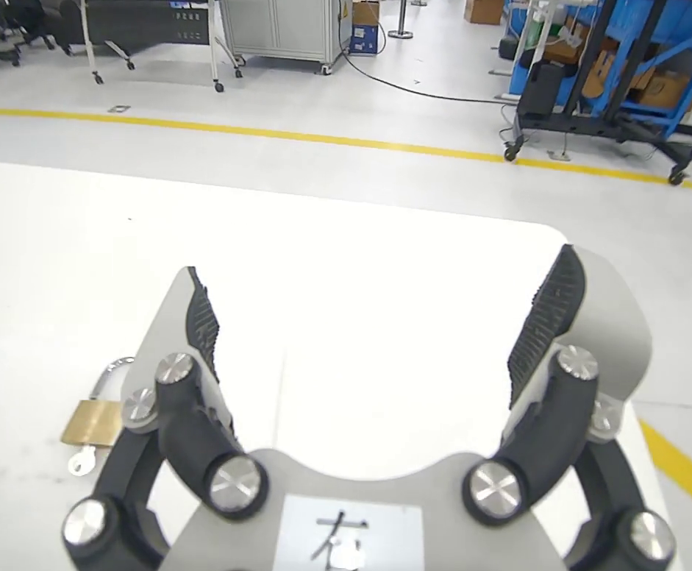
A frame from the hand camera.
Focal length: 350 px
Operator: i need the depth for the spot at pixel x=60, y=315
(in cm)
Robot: The camera is 35.4cm from the spot at pixel x=60, y=315.
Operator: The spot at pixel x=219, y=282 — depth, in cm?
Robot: 38.7cm.
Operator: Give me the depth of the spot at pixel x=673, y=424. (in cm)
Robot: I'd estimate 98.2cm.
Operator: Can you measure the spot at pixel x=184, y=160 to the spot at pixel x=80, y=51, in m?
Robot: Around 2.690m, point to point.
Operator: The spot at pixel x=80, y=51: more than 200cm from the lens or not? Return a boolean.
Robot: true
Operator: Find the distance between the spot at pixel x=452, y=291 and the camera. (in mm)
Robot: Around 385mm.
